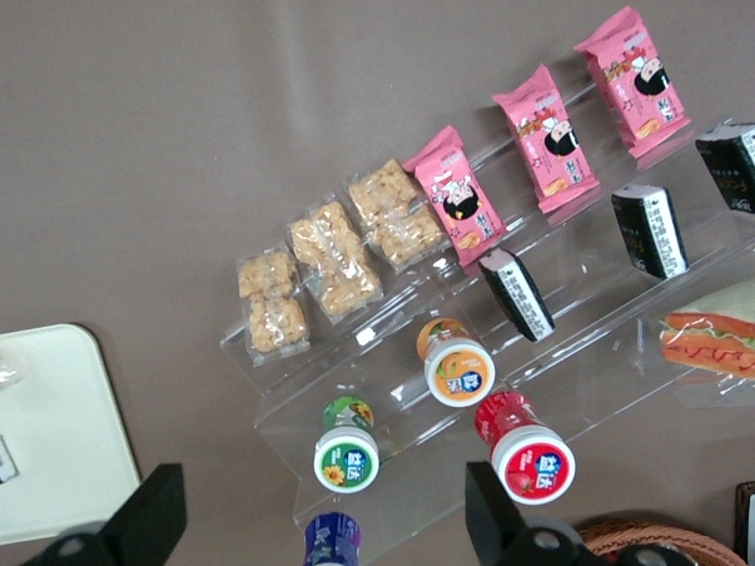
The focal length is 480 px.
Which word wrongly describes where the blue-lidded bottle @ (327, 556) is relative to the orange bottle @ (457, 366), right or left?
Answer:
right
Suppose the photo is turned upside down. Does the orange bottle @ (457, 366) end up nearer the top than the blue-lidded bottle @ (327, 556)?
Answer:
no
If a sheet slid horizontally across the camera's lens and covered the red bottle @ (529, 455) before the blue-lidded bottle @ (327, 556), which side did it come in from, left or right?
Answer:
right
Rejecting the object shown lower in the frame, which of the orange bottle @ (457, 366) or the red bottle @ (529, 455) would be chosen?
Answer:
the orange bottle
